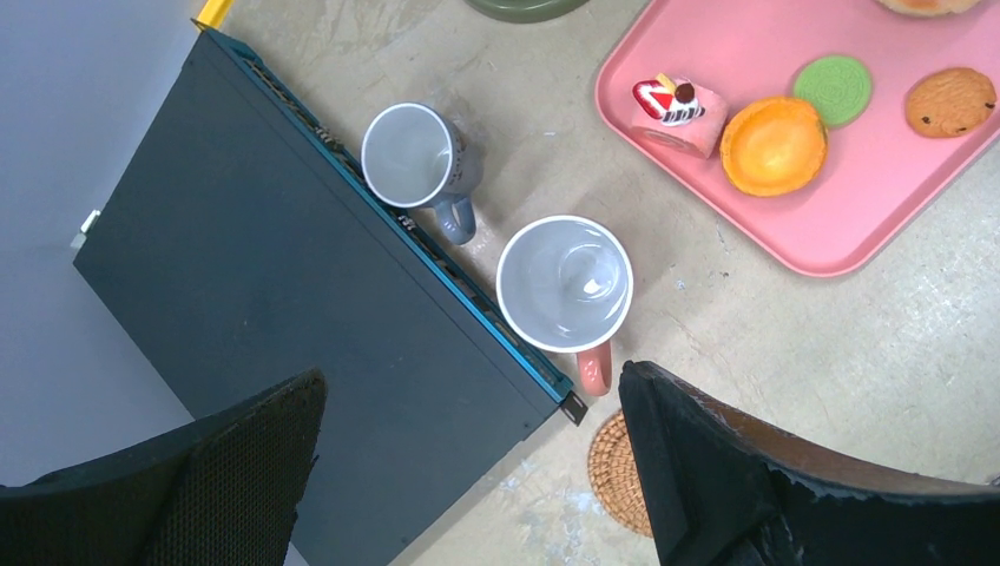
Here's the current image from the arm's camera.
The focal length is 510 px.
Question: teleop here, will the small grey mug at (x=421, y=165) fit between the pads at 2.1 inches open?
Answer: no

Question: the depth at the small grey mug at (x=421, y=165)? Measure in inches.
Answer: 14

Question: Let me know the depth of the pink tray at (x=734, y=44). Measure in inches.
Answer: 14

